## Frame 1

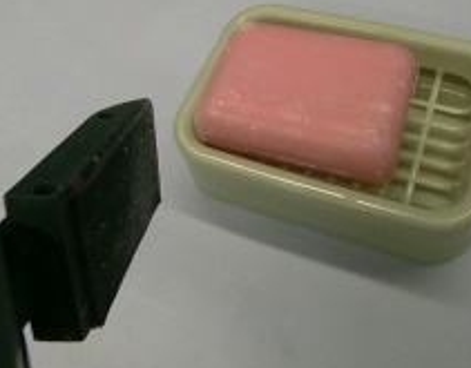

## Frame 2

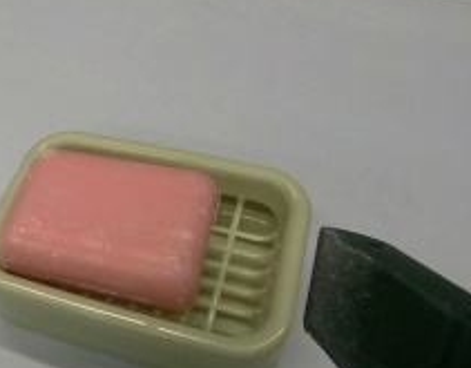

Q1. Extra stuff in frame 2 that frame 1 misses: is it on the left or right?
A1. right

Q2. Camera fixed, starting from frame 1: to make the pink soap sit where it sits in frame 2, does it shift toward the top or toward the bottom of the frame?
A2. toward the bottom

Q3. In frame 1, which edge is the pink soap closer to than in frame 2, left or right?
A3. right

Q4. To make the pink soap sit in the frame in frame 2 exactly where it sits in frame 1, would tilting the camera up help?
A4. no

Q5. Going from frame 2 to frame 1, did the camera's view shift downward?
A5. yes

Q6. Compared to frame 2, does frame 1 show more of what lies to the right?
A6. no

